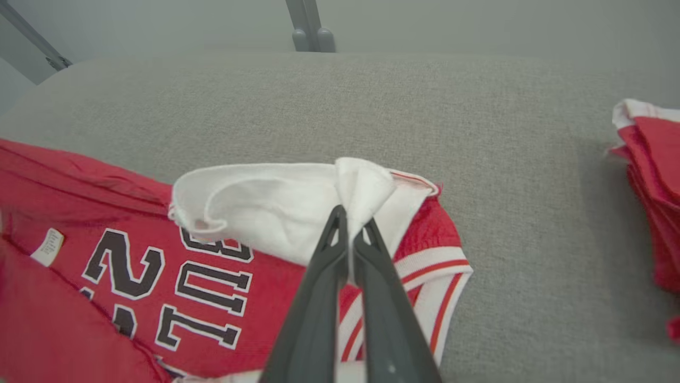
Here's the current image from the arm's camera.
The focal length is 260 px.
The surface at (523, 47) — depth? Reply in plain English.
=> The estimated depth of the surface at (523, 47) from the camera is 54.0 centimetres.
The surface at (519, 74) — depth? Reply in plain English.
=> The estimated depth of the surface at (519, 74) from the camera is 26.3 centimetres.
The surface at (456, 78) — depth? Reply in plain English.
=> The estimated depth of the surface at (456, 78) from the camera is 27.0 centimetres.
